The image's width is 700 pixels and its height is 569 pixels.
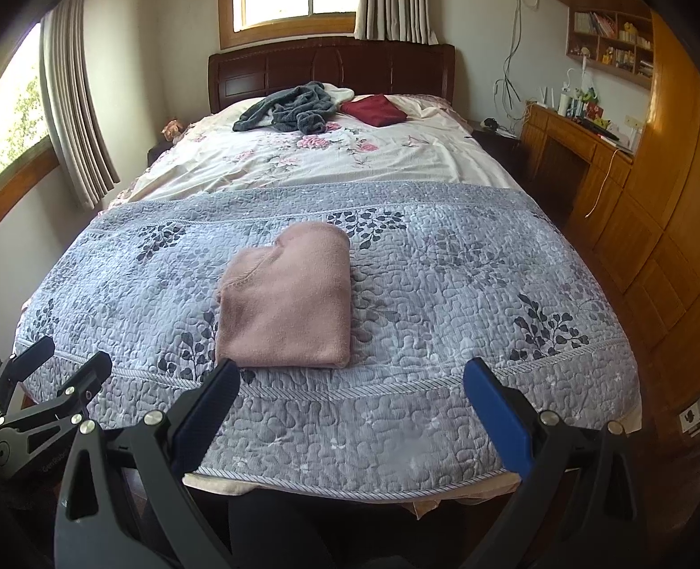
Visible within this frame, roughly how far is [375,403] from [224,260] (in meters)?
0.462

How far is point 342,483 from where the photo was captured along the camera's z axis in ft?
0.868

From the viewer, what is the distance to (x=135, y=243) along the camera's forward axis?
0.623 m

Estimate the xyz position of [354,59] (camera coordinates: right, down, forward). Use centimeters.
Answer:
(2.4, -153.6, 140.8)

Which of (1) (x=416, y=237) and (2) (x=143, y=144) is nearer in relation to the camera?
(1) (x=416, y=237)

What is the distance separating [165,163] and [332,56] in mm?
1294

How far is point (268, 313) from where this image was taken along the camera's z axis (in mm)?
411

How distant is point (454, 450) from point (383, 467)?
0.094 metres

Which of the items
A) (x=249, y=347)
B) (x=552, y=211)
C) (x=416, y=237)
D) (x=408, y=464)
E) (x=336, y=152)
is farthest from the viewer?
(x=552, y=211)

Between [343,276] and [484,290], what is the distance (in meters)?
0.264

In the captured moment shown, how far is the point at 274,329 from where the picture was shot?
39.7cm

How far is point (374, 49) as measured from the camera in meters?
1.355

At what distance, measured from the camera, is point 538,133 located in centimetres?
151.8

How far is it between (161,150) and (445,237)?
211.7 cm

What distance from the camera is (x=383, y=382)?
375 mm

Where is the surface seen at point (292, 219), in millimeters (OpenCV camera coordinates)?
(-152, -172, 707)

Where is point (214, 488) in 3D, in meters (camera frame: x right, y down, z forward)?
(-0.163, 0.244, 0.229)

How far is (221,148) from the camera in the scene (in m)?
1.088

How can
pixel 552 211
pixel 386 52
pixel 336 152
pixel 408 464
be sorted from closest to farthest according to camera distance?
1. pixel 408 464
2. pixel 336 152
3. pixel 386 52
4. pixel 552 211

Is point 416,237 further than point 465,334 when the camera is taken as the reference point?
Yes

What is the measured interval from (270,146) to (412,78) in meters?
1.207

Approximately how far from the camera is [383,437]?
0.319 m

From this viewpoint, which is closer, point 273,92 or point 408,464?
point 408,464
